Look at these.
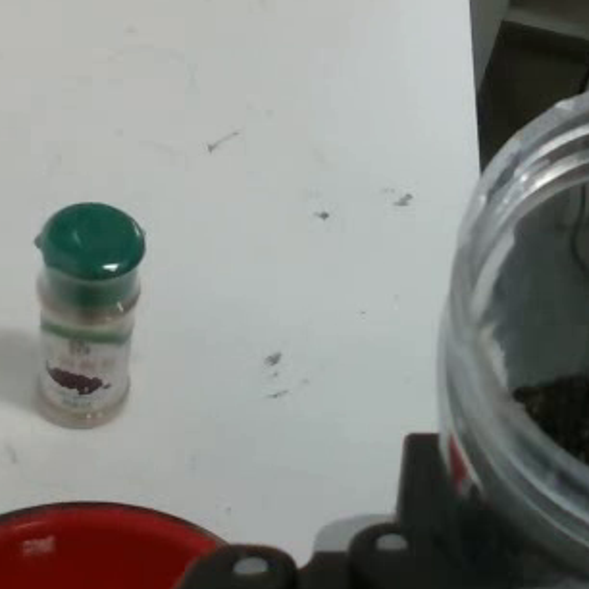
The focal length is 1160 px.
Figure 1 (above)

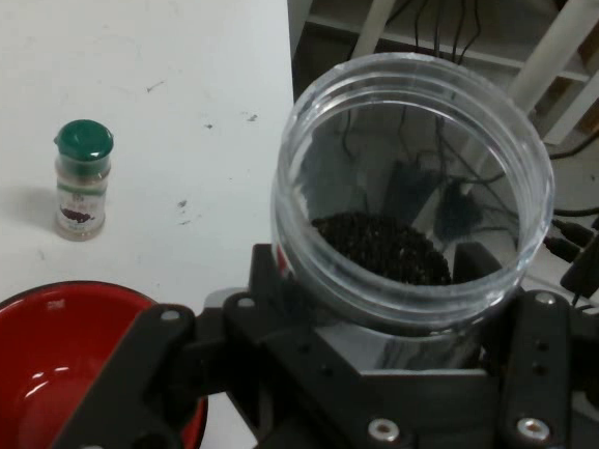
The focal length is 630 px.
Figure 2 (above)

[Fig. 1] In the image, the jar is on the left.
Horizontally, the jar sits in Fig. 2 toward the left.
